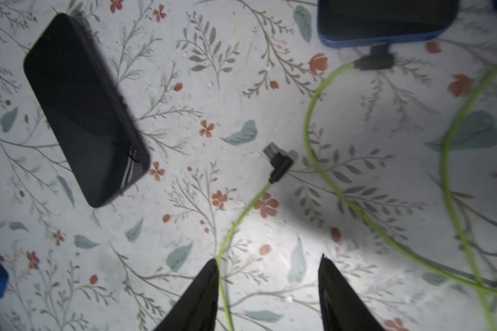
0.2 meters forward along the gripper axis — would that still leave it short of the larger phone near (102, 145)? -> no
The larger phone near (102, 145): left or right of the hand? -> left
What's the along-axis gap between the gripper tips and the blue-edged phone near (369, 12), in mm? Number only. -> 73
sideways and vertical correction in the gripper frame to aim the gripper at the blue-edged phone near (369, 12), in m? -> right: 0.054 / up: 0.105
